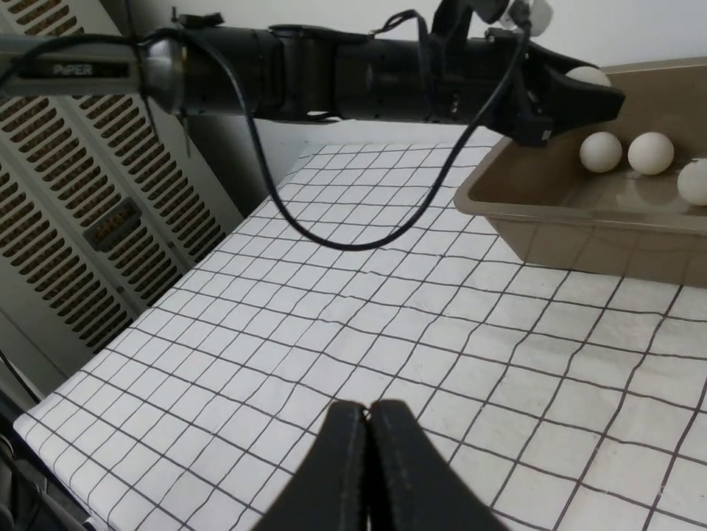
In this picture, how far from the camera is point [367, 386] in centimetres?
Answer:
62.8 centimeters
At what distance from the camera does point [34, 201] appear in centimetres?
Answer:
113.1 centimeters
Work out how far point [70, 330] is from the camera's viewpoint. Answer in centimetres.
Answer:
119.5 centimeters
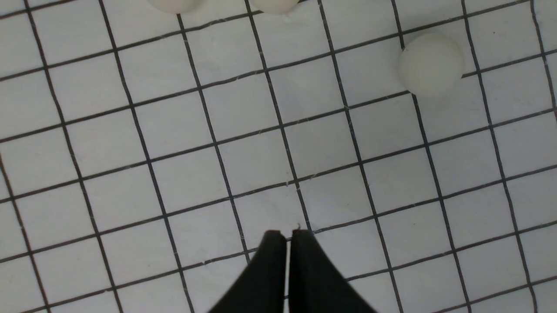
In this picture, how far from the camera is point [274, 273] in centimetres?
Answer:
8.8 centimeters
At what distance from the camera does point [495, 194] appear in centimetres?
Answer:
28.1 centimeters
Work out how far point [305, 175] is from the camera's viewpoint. Answer in centimetres.
Answer:
27.6 centimeters
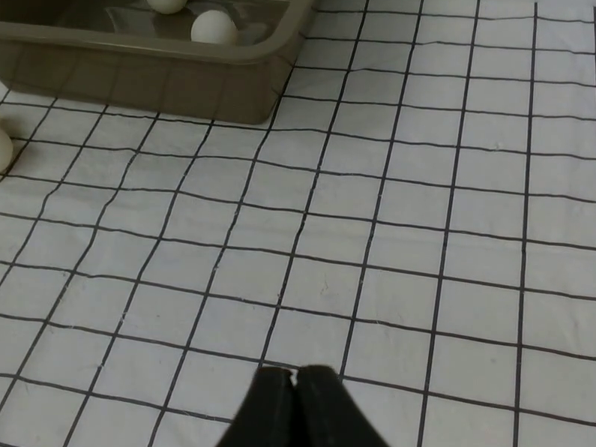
In this picture, how far from the camera is point [139, 193] in centimetres?
Answer:
49.9 centimeters
At what distance from the camera does point [427, 338] appear in centimetres?
Answer:
40.5 centimeters
Work out how far point [120, 145] is from the camera's viewpoint. Answer in centimetres.
Answer:
53.5 centimeters
